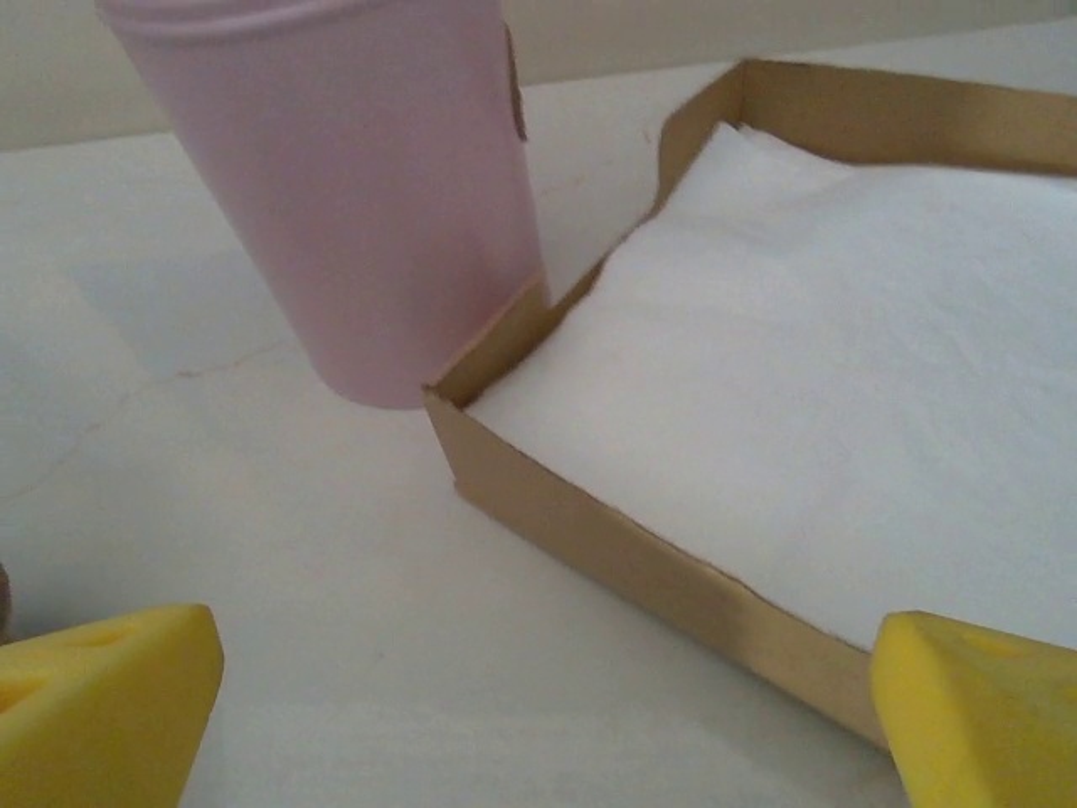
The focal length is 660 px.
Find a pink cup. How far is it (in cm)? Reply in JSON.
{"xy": [362, 186], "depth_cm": 18.4}
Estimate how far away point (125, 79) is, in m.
0.46
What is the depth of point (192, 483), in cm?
24.4
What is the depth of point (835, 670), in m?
0.14
